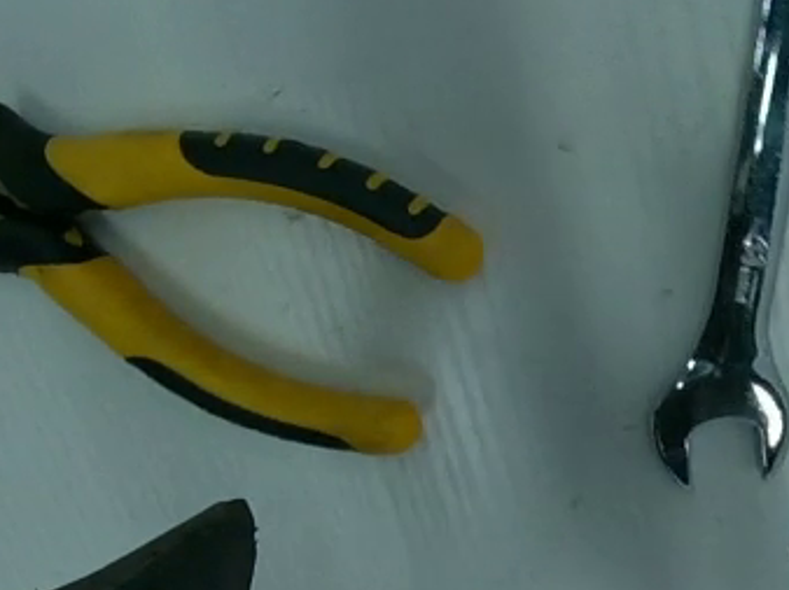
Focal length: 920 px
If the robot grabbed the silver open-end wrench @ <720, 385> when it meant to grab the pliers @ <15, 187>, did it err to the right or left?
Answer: Right.
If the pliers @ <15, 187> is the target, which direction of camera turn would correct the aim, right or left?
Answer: Left.
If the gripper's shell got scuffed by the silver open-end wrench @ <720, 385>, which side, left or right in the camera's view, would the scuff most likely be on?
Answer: Right.
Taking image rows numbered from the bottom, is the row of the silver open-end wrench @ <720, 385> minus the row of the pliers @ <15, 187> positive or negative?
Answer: Negative.
